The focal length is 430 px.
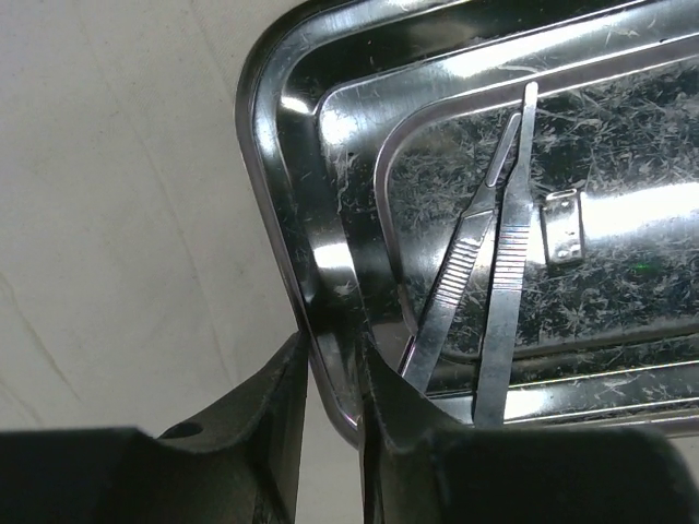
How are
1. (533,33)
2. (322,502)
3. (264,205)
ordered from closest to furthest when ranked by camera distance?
(533,33) < (264,205) < (322,502)

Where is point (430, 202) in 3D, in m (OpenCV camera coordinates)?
(0.024, -0.020, 0.136)

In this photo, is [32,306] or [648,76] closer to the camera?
[648,76]

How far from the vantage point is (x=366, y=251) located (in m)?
0.14

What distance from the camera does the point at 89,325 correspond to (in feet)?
0.55

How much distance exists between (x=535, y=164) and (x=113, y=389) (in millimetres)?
186

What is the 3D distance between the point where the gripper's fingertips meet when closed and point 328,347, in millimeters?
9

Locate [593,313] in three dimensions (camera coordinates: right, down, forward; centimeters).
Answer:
(8.1, 1.7, 14.5)

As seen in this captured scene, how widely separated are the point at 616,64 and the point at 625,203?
41mm

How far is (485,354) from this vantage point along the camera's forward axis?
0.504 feet

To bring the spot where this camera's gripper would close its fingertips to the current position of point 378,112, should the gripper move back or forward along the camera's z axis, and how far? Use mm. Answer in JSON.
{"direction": "back", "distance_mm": 21}

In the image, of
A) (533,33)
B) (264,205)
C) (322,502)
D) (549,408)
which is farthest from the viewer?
(322,502)

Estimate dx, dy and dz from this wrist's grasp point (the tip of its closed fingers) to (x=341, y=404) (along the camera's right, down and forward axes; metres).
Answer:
(0.002, 0.029, 0.015)

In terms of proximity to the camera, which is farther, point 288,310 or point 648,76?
point 288,310

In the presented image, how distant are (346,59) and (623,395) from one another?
15.0 cm

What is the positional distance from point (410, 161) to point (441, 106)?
0.060ft

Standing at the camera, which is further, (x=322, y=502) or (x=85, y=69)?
(x=322, y=502)

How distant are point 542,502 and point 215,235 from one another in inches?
5.38

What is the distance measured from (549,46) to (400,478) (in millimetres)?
121

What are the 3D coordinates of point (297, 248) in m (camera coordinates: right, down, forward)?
(-0.020, -0.006, 0.142)

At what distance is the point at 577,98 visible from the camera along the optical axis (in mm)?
122

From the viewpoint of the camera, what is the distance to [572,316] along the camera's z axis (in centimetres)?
14.6

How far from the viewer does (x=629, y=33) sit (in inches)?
4.50

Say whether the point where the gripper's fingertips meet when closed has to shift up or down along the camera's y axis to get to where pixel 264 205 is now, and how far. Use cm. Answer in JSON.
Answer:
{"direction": "up", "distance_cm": 4.4}

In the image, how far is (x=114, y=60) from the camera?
0.13 m

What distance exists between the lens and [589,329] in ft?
0.48

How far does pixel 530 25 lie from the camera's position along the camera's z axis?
11.5 cm
